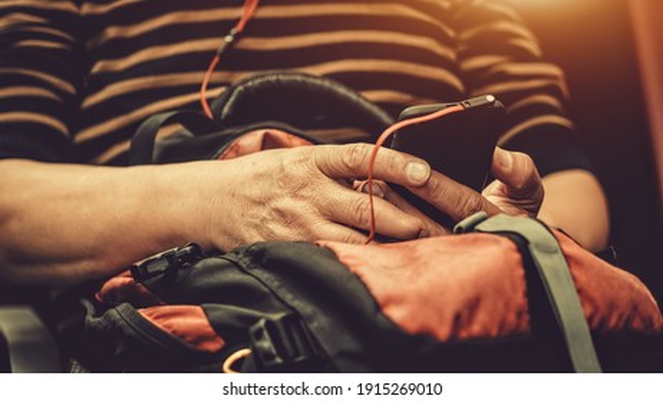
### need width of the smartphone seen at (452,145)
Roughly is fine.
About 7 cm.

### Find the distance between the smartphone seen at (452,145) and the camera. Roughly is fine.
About 66 cm.

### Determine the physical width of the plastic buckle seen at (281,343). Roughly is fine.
About 4 cm.

